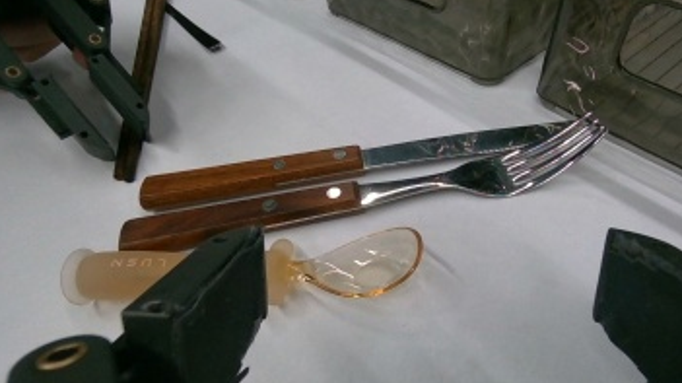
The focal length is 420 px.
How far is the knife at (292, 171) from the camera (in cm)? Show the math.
Physical size ≈ 18.7 cm
Opposite edges: (141, 195), (558, 131)
Apparent size = sqrt((558 - 141)^2 + (195 - 131)^2) = 422 px
Distance from the camera = focal length * physical size / apparent size = 420 * 18.7 / 422 = 18.6 cm
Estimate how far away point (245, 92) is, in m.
0.24
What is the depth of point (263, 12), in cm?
30.9
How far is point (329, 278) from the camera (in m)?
0.15
